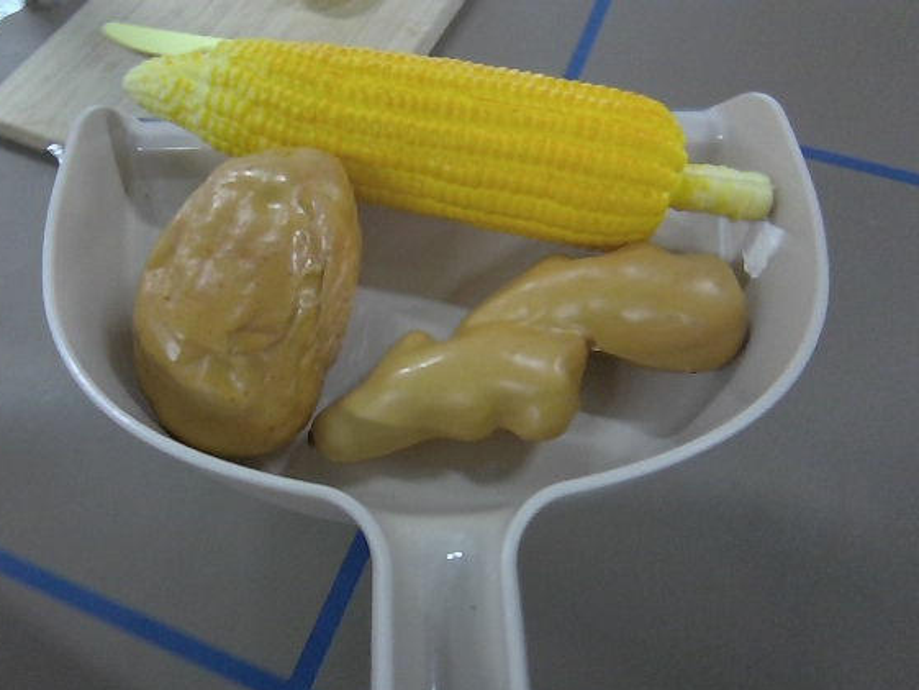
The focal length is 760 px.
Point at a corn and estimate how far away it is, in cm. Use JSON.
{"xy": [484, 146], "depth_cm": 19.8}
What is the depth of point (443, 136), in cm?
19.9
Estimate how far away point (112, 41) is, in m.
0.535
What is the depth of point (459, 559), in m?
0.156
